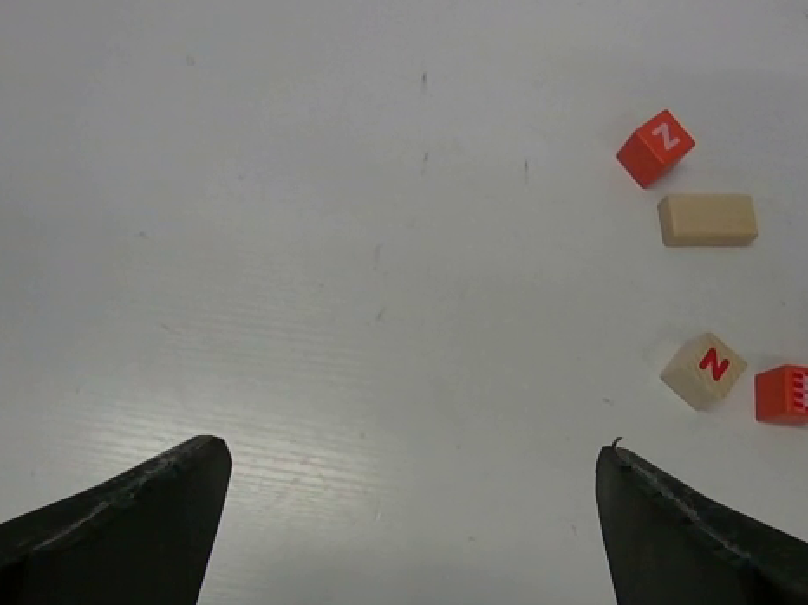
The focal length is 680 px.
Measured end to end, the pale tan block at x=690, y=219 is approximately 6.1cm.
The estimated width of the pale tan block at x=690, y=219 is 3.2cm.
